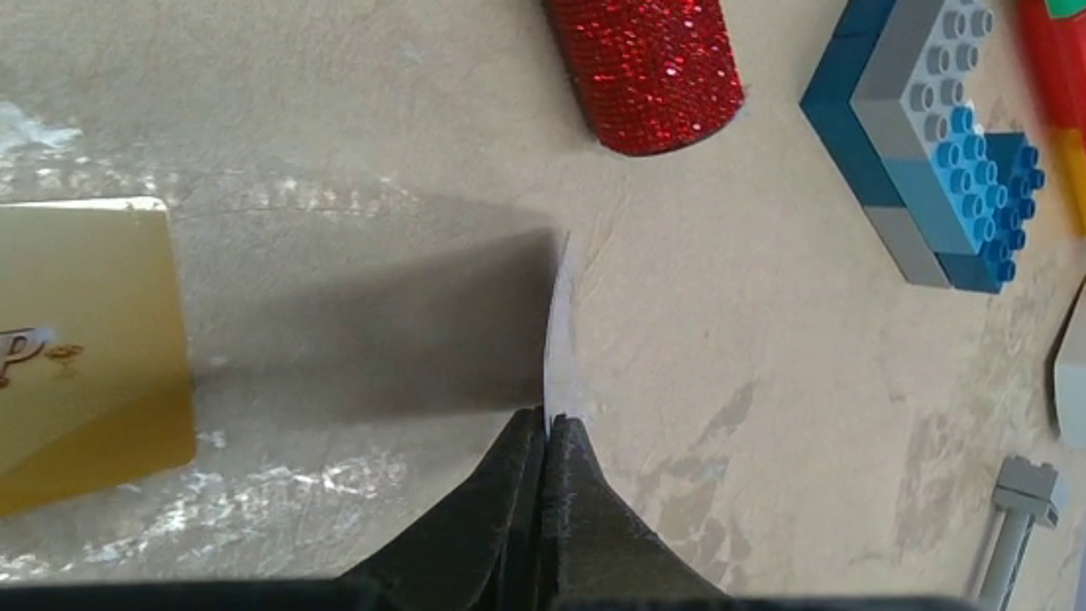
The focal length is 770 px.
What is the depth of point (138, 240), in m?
0.140
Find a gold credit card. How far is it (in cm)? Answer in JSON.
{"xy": [69, 360], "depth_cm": 13.5}
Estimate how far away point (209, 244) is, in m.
0.148
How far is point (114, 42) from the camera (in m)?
0.133
